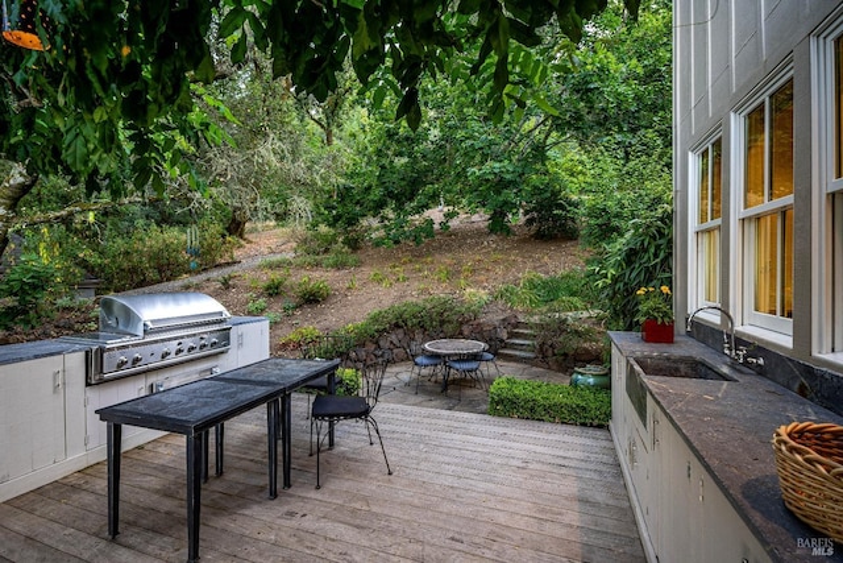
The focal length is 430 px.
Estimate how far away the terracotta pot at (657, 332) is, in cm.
350.0
